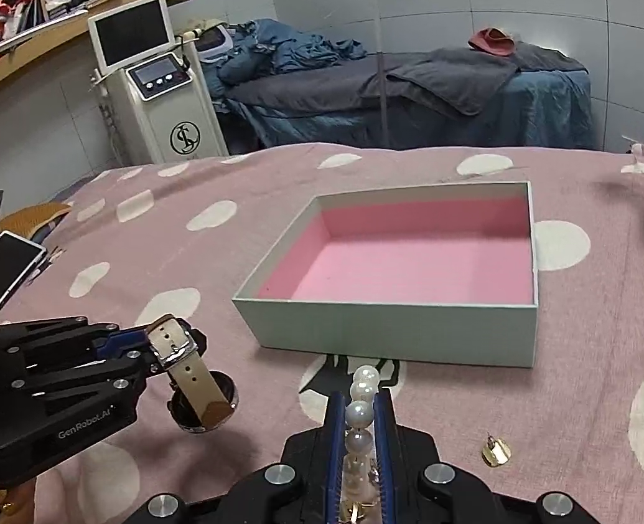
From this vantage point, how far off is the spot at x=140, y=134? Around 1310 mm.
From this vantage point, how far off is the spot at x=196, y=481? Around 190 mm.
From this vantage point, how far off is the spot at x=590, y=356? Around 176 mm.
From this vantage point, how far off is the spot at x=272, y=360? Around 267 mm.
